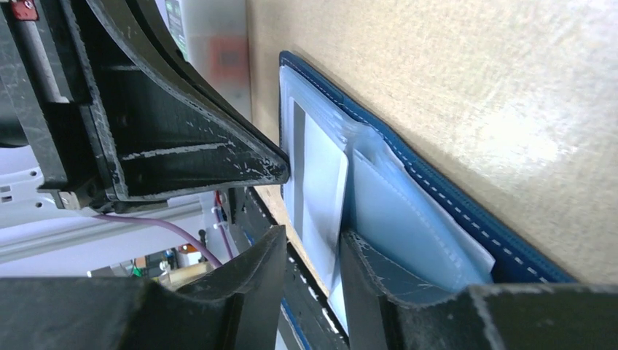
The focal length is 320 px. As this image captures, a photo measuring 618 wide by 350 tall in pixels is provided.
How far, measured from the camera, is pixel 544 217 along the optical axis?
72mm

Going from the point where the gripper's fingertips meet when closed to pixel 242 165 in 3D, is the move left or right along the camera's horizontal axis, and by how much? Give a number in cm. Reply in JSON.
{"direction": "left", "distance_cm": 3.6}

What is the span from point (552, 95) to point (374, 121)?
58mm

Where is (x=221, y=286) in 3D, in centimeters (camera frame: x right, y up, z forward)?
(-2.2, -2.5, 7.4)

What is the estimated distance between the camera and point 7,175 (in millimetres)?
321

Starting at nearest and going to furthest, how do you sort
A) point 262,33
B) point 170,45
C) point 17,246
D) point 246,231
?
point 170,45 < point 262,33 < point 246,231 < point 17,246

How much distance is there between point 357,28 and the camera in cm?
11.6

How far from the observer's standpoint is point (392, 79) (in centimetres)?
10.5

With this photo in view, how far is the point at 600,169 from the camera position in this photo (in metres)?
0.060

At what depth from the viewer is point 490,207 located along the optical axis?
0.083 metres

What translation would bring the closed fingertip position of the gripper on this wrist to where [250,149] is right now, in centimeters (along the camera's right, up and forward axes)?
(-3.1, 4.2, 1.4)

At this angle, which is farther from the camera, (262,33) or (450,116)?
(262,33)

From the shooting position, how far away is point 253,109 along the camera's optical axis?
0.825 feet

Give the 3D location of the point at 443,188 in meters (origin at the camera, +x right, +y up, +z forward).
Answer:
(0.037, -0.003, 0.092)

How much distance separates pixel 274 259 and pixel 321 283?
0.365 ft

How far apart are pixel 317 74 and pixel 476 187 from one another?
8.7 centimetres

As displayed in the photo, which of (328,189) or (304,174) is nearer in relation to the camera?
(328,189)

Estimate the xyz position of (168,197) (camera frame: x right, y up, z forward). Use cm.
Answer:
(-7.3, -0.9, 15.8)

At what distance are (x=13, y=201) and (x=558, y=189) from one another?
43.7 cm

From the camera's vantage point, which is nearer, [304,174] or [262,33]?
[304,174]

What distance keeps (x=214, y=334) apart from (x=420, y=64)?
0.087 metres

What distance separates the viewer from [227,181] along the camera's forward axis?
0.548 feet

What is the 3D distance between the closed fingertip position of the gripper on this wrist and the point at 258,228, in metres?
0.172

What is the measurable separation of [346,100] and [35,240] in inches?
28.65

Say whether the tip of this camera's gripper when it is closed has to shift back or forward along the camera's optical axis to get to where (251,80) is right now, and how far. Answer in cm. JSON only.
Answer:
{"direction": "forward", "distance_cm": 9.2}

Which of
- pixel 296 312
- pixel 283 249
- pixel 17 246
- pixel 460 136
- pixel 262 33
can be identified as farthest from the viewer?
pixel 17 246

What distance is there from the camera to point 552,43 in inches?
2.47
